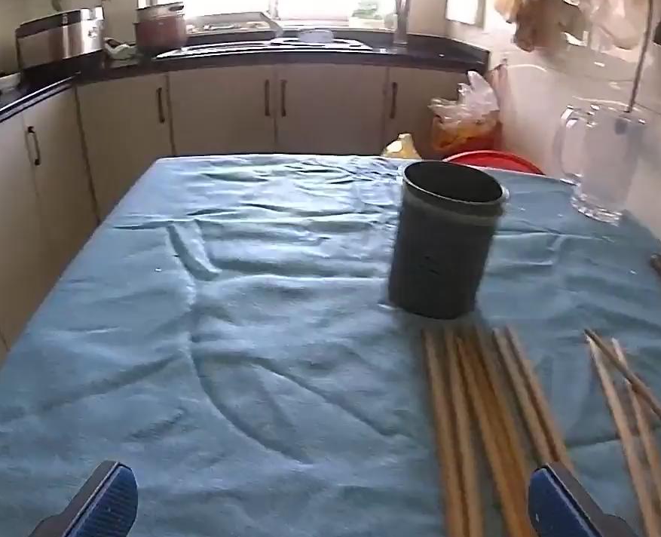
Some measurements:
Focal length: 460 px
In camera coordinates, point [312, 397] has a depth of 0.278m.
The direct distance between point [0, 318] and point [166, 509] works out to 1.157m.
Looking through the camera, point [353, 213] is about 0.505m away.
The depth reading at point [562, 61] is 0.951m.
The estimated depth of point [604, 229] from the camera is 0.531m.
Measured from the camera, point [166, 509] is 0.203m away.
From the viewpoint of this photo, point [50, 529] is 0.069m away.
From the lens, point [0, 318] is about 1.025m away.
